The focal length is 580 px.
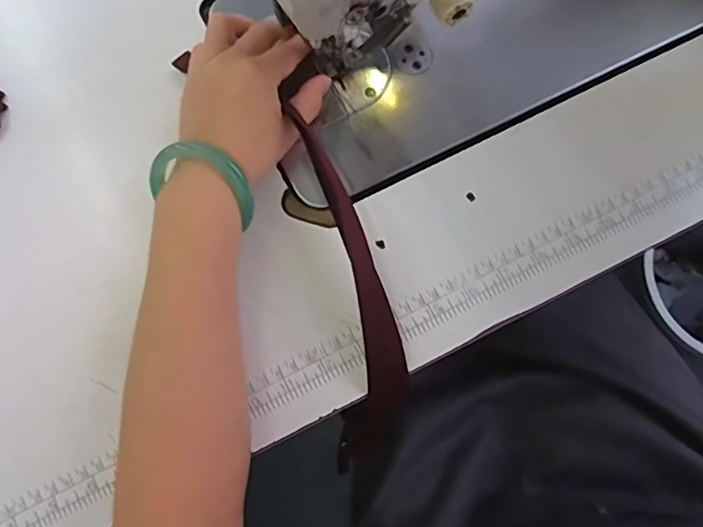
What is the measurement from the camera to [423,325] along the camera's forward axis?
365 millimetres

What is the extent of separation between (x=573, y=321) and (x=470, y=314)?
194 millimetres

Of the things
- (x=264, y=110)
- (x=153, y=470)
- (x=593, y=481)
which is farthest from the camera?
(x=593, y=481)

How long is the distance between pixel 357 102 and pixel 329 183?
0.08 m

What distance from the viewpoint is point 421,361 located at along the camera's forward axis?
358 millimetres

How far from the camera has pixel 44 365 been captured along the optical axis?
366 mm

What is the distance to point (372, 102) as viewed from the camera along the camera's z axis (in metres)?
0.40

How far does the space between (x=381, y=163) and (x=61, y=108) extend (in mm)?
224

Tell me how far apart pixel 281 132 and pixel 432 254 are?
12.2 cm

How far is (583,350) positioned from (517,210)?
0.625 ft

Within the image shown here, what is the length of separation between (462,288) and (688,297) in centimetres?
83.3

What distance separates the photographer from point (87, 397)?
362 mm

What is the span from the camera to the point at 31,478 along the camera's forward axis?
34.9 centimetres

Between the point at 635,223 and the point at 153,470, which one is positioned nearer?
the point at 153,470

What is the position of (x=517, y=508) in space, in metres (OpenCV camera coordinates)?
(0.138, 0.202, 0.480)

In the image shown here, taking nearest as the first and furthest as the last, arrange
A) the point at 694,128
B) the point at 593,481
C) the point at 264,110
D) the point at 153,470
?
the point at 153,470, the point at 264,110, the point at 694,128, the point at 593,481

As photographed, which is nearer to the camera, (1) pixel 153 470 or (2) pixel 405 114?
(1) pixel 153 470

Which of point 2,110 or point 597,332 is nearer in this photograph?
point 2,110

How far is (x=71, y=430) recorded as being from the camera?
1.174 ft

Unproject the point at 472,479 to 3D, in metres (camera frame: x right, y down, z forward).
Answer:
(0.103, 0.185, 0.498)

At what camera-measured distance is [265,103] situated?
0.35 meters

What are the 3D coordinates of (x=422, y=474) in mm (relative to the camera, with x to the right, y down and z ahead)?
(61, 180, 495)

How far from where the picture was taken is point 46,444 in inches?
14.02
